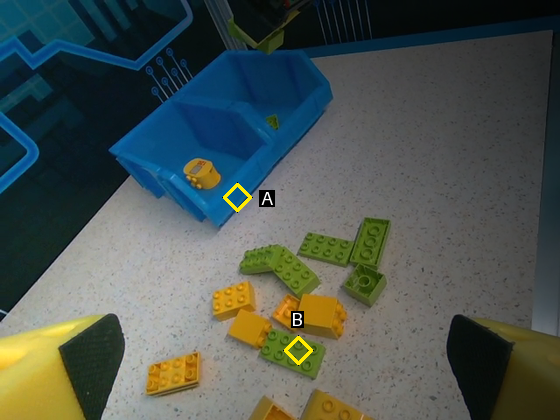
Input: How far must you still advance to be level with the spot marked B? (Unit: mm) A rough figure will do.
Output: 175
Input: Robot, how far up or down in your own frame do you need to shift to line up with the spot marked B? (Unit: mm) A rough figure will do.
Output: 211 down
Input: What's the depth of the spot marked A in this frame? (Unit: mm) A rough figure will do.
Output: 498
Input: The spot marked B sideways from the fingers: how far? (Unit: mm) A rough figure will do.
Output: 14 right
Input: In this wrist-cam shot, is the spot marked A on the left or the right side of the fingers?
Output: left
